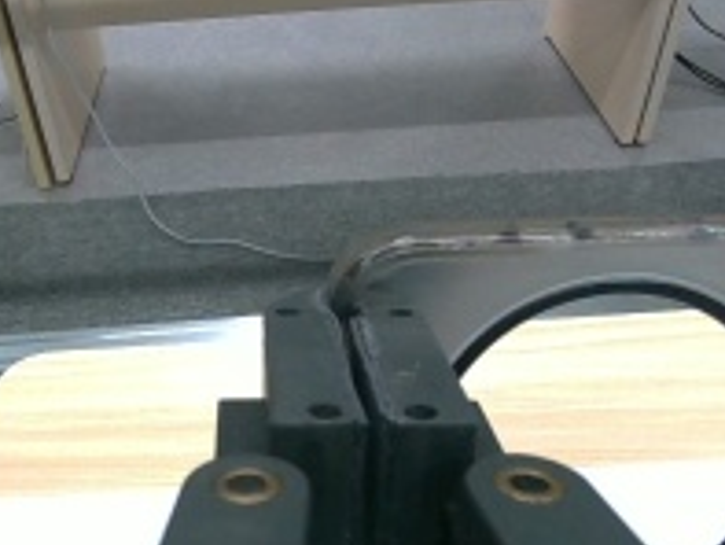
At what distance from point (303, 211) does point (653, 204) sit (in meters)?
0.66

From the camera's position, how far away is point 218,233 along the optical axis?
4.945 ft

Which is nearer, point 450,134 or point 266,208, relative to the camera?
point 266,208

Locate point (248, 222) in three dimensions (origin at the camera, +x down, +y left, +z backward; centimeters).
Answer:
(-9.5, 22.4, -153.5)

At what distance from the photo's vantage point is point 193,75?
2030 mm

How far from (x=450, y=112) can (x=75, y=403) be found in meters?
1.61

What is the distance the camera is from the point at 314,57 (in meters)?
2.09

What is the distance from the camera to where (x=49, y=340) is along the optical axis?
1.27 m

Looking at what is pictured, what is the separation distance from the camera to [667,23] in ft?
5.15

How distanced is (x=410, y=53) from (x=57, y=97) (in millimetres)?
913

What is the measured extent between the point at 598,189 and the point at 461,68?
0.59 m

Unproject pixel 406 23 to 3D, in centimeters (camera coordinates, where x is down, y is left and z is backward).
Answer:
(-67.6, -11.3, -223.2)

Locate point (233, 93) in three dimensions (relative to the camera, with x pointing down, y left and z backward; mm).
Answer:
(-435, 319, -1946)

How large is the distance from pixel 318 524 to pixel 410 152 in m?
1.67

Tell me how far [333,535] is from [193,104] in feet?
6.30

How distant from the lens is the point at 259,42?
2.17 m

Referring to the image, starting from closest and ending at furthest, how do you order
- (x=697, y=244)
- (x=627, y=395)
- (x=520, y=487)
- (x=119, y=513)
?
(x=520, y=487)
(x=697, y=244)
(x=119, y=513)
(x=627, y=395)

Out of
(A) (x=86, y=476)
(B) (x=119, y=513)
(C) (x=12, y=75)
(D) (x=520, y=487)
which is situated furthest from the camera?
(C) (x=12, y=75)

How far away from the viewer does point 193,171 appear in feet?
5.53

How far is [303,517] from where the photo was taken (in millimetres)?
66

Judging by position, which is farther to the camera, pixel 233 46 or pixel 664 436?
pixel 233 46

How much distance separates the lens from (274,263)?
1.45 m

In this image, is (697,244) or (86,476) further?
(86,476)
